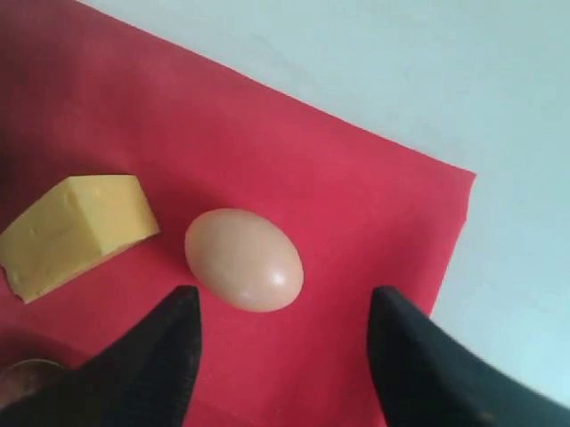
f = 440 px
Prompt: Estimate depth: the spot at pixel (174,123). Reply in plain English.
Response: 21.8cm.

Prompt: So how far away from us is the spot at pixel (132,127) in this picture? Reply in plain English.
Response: It's about 21.6cm away.

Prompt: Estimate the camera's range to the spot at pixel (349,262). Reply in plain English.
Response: Somewhere near 22.2cm.

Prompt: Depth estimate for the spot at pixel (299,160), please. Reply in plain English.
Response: Depth: 22.3cm.

